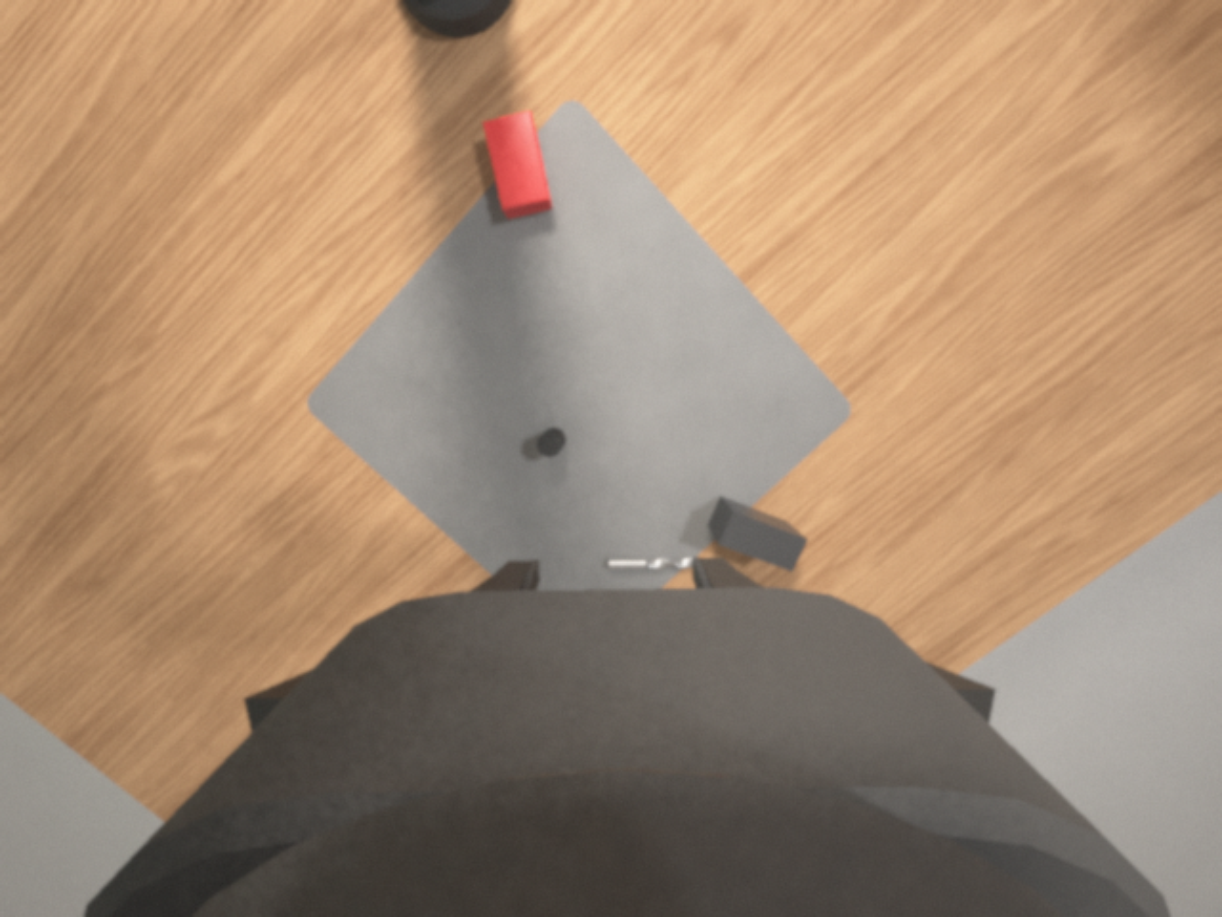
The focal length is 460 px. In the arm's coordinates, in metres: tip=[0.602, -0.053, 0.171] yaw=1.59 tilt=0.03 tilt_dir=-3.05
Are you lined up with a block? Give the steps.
Block: pixel (757, 533)
Where the gripper would land: (614, 431)
Error right in the image ≈ 0.108 m
Error up in the image ≈ -0.075 m
Image right, in the arm's axes = (cos(yaw), sin(yaw)) = (cos(1.59), sin(1.59)) = (-0.019, 1.000)
Image up, in the arm's axes = (-sin(yaw), cos(yaw)) = (-1.000, -0.019)
Move = error right × image right + error up × image up = 0.108 × (-0.019, 1.000) + (-0.075) × (-1.000, -0.019) = (0.073, 0.109) m
Goal = tip + move = (0.602, -0.053) + (0.073, 0.109) = (0.675, 0.056) m
Distance to move = √(0.073² + 0.109²) = 0.131 m
Lined up (within 0.02 m)? 0.131 ≥ 0.02, so no
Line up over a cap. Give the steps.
Cap: pixel (550, 442)
Where the gripper would land: (614, 431)
Error right in the image ≈ -0.049 m
Error up in the image ≈ -0.004 m
Image right, in the arm's axes = (cos(yaw), sin(yaw)) = (cos(1.59), sin(1.59)) = (-0.019, 1.000)
Image up, in the arm's axes = (-sin(yaw), cos(yaw)) = (-1.000, -0.019)
Move = error right × image right + error up × image up = -0.049 × (-0.019, 1.000) + (-0.004) × (-1.000, -0.019) = (0.005, -0.049) m
Goal = tip + move = (0.602, -0.053) + (0.005, -0.049) = (0.607, -0.102) m
Distance to move = √(0.005² + (-0.049)²) = 0.049 m
Lined up before the move (within 0.02 m)? 0.049 ≥ 0.02, so no
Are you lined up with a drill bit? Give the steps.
Drill bit: pixel (648, 562)
Where the gripper would land: (614, 431)
Error right in the image ≈ 0.027 m
Error up in the image ≈ -0.114 m
Image right, in the arm's axes = (cos(yaw), sin(yaw)) = (cos(1.59), sin(1.59)) = (-0.019, 1.000)
Image up, in the arm's axes = (-sin(yaw), cos(yaw)) = (-1.000, -0.019)
Move = error right × image right + error up × image up = 0.027 × (-0.019, 1.000) + (-0.114) × (-1.000, -0.019) = (0.113, 0.029) m
Goal = tip + move = (0.602, -0.053) + (0.113, 0.029) = (0.715, -0.024) m
Distance to move = √(0.113² + 0.029²) = 0.117 m
Lined up (within 0.02 m)? 0.117 ≥ 0.02, so no
